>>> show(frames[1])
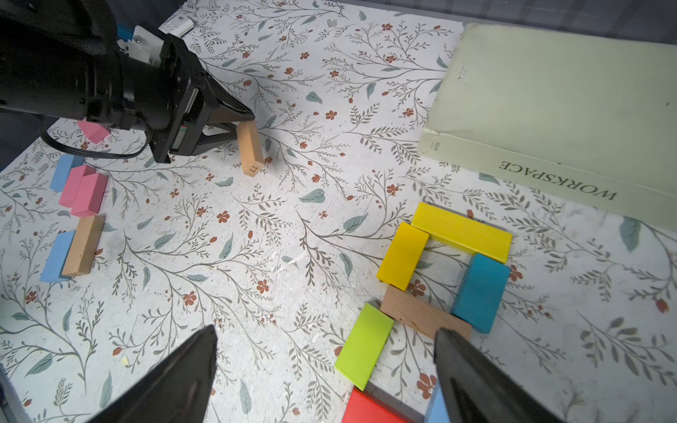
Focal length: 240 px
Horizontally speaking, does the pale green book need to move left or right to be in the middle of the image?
Left.

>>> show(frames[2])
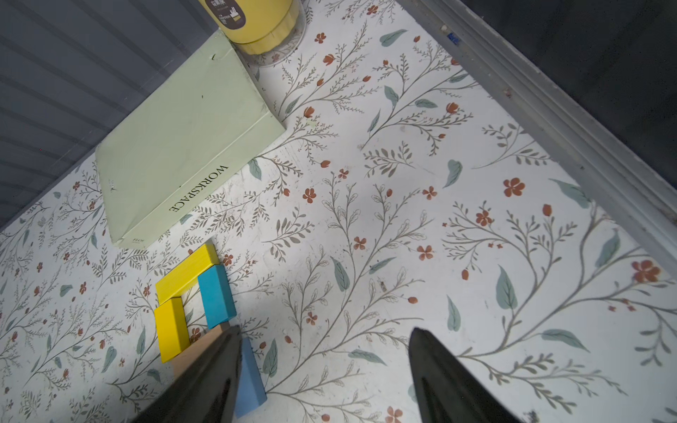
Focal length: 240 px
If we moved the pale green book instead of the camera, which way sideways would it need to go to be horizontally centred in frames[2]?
Right.

